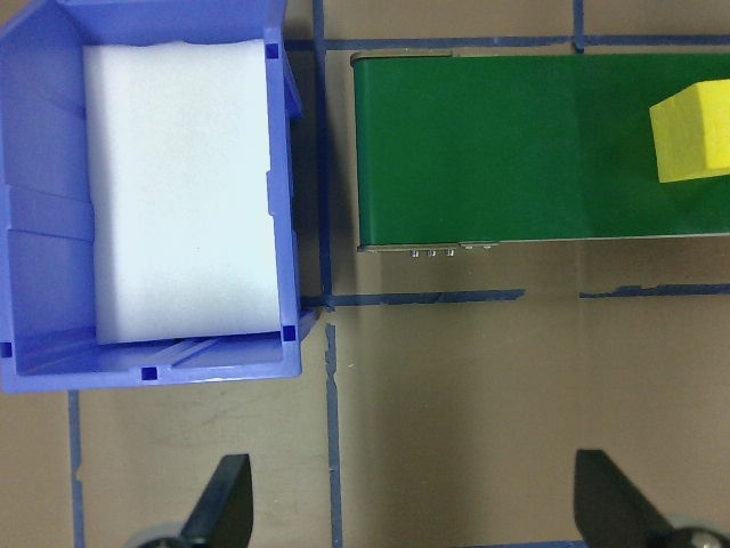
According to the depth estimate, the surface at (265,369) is 353 mm from the camera.
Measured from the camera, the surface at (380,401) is 489 mm away.
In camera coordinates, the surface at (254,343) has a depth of 432 mm.
